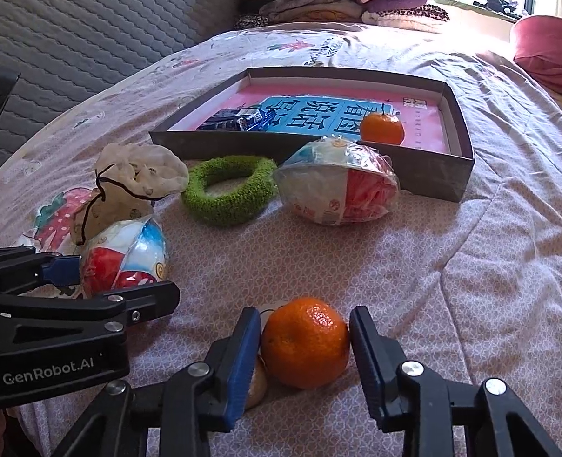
Seen from the camera, the point at column 79, row 324 lies at a depth of 7.6 cm.
The camera is separated from the point at column 364, row 314 by 10.4 cm.
The estimated depth of the point at column 91, row 135 from the camera is 37.1 cm.
Taking depth into account, the point at column 122, row 336 and the point at column 79, row 324 are 1.7 cm apart.
Looking through the camera, the point at column 134, row 121 is about 35.0 cm away.
From the lens, the point at column 399, row 328 is about 12.1 cm away.
Measured from the camera, the closer of the point at column 122, row 336 and the point at column 96, row 277 is the point at column 122, row 336.
A string stretched from the point at column 364, row 314 to the point at column 96, row 277 would measure 12.8 cm.
